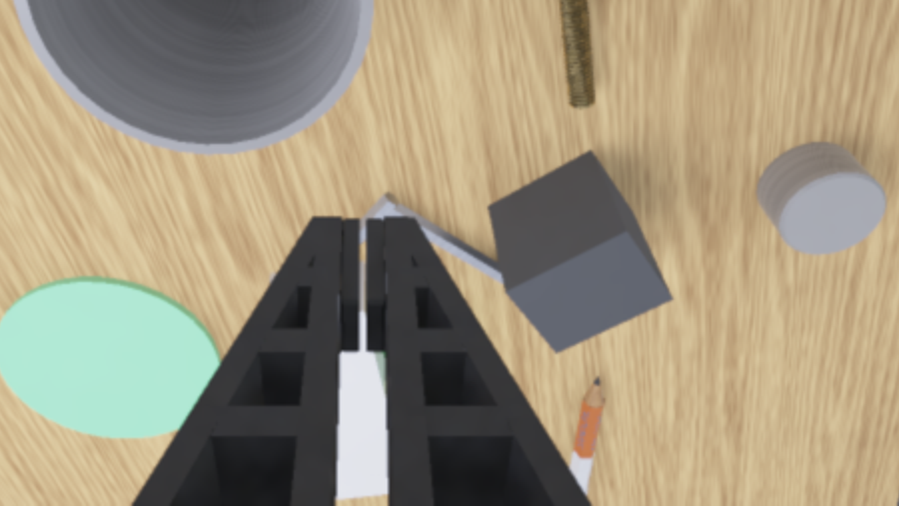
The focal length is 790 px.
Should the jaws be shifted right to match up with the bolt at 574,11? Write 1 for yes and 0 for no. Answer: 1
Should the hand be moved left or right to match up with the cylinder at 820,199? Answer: I'd say right.
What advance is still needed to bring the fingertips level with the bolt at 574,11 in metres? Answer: The bolt at 574,11: 0.164 meters.
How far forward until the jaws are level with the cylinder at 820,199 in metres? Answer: That'd be 0.150 meters.
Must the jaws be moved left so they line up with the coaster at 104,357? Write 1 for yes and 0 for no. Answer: 1
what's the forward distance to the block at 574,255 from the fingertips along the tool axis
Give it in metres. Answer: I'd say 0.123 meters.
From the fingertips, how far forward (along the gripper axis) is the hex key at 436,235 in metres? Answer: Close to 0.167 meters.
